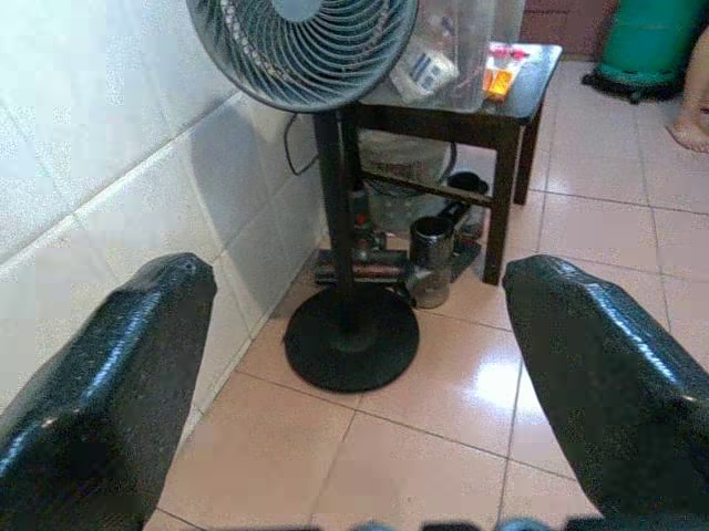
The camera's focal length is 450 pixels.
nearer of the steel flask near 431,262 and the spot at pixel 81,263 = spot at pixel 81,263
closer: the spot at pixel 312,273 or the spot at pixel 381,37 = spot at pixel 381,37
the steel flask near 431,262 to the spot at pixel 81,263 dist (mm) = 622
depth reading for the spot at pixel 289,329 (mm) = 974
the spot at pixel 297,277 z-depth (mm) = 1097
camera proximity the spot at pixel 514,128 vs the spot at pixel 358,70 = spot at pixel 358,70
d(the spot at pixel 297,277, the spot at pixel 289,329) (mm) = 163
